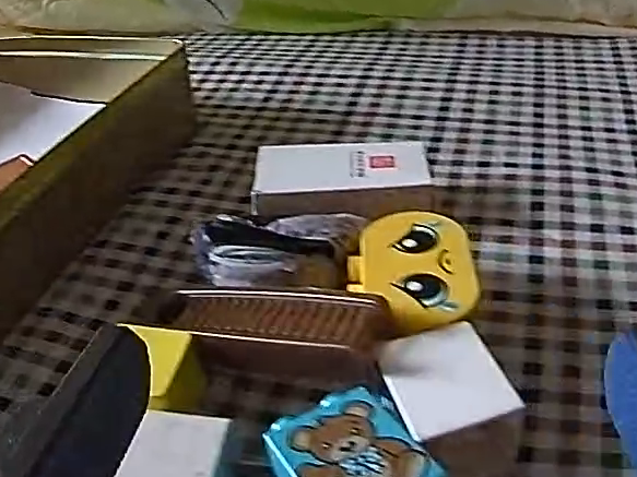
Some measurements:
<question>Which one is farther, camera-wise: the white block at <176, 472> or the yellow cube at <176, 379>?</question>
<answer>The yellow cube.</answer>
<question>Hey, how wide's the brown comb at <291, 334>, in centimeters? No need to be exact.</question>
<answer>3 cm.</answer>
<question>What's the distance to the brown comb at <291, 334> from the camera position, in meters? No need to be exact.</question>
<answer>0.20 m.</answer>
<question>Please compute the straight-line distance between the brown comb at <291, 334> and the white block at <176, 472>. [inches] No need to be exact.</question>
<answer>2 in.</answer>
